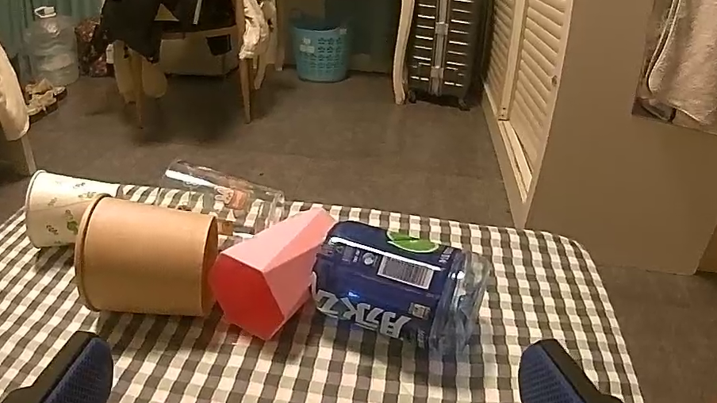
One person says the blue bottle at 390,282 is left of the brown paper cup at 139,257 in the camera view; another says right. Which word did the correct person use: right or left?
A) left
B) right
B)
If this photo were printed on thin paper and viewed from the back against a light, which side would the brown paper cup be on, left or right?
A) right
B) left
A)
